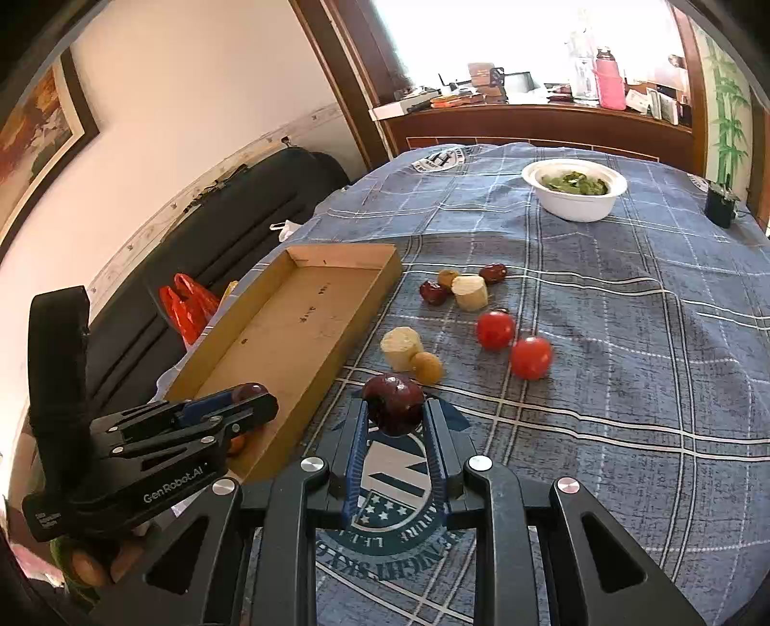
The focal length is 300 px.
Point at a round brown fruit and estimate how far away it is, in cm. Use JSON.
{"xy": [394, 398], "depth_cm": 12.1}
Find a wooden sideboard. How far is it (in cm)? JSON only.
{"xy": [578, 124], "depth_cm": 53.0}
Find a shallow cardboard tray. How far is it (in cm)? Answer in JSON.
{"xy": [287, 335], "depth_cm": 34.1}
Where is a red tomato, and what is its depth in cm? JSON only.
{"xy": [530, 353], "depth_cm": 20.2}
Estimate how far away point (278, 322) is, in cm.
36.7
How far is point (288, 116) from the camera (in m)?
1.21
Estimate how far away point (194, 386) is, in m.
0.33
